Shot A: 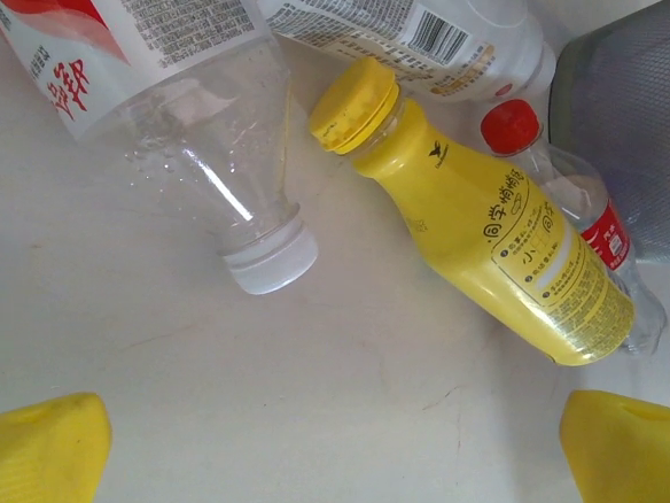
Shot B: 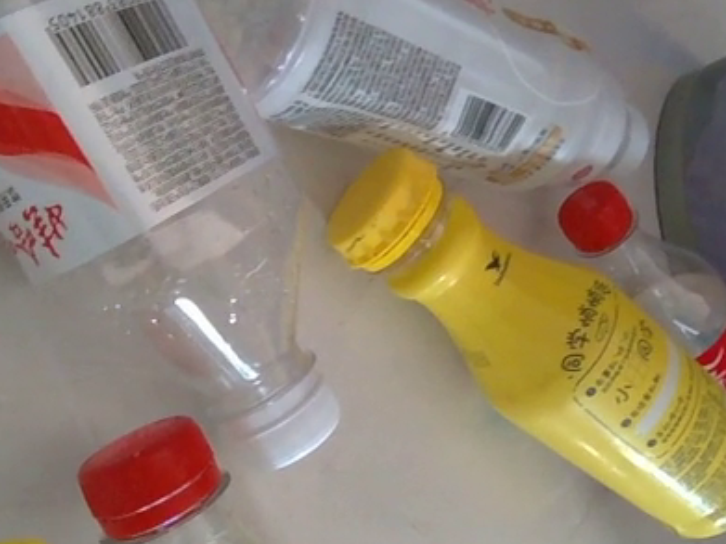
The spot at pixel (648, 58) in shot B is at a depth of 0.444 m.
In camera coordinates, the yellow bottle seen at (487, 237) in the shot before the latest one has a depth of 0.207 m.
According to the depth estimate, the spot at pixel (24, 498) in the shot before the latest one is 0.070 m from the camera.
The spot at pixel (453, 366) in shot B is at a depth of 0.292 m.
